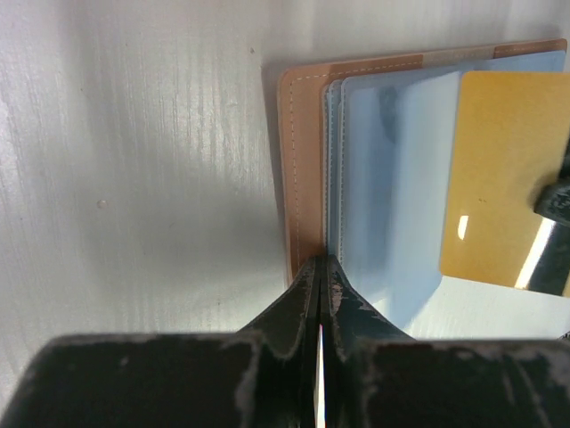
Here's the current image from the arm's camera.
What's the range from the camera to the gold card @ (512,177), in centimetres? About 12.8 cm.
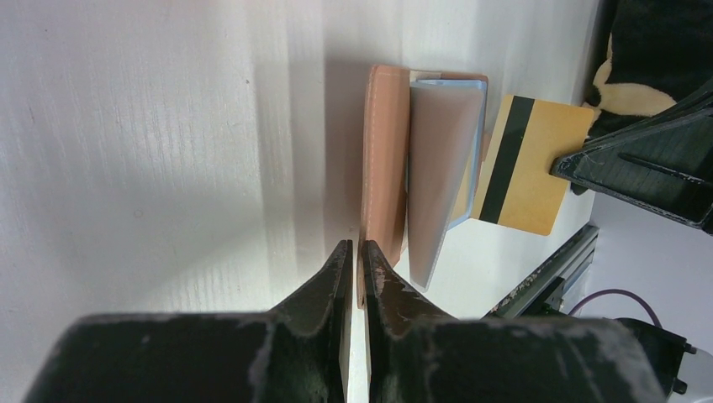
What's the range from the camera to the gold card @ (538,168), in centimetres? About 23.5 cm.
